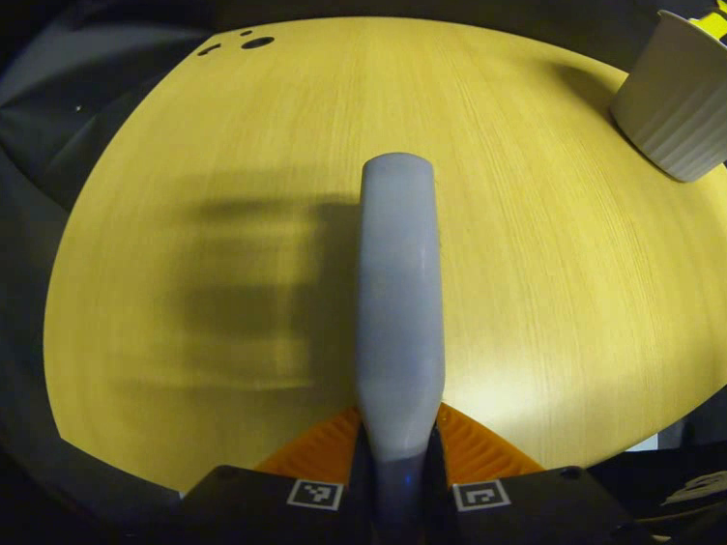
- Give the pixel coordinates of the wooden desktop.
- (537, 279)
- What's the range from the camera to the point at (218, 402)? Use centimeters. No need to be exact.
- 17 centimeters
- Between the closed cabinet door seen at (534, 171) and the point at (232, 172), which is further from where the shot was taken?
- not visible
